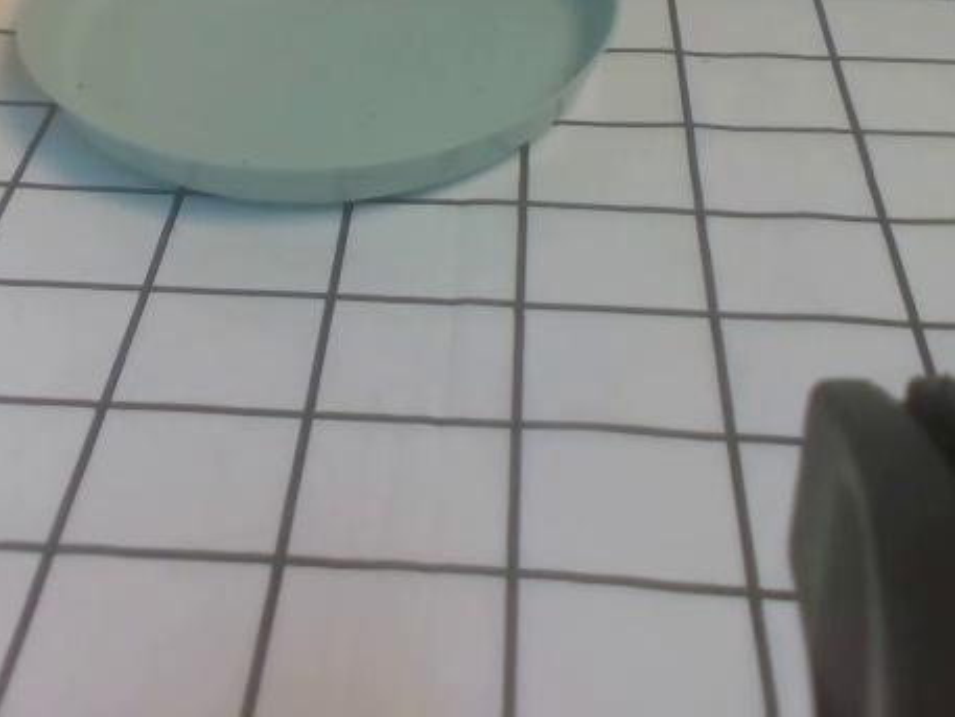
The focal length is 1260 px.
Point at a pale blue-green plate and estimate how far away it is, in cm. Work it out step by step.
Pixel: (327, 28)
Opposite edges: (17, 31), (609, 31)
Apparent span = 609 - 17 = 592 px
Real span ≈ 18.7 cm
Depth = focal length × real span / apparent span = 1260 × 18.7 / 592 = 39.8 cm
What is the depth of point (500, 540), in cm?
27.6
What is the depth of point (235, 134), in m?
0.38
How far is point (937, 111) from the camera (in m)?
0.39
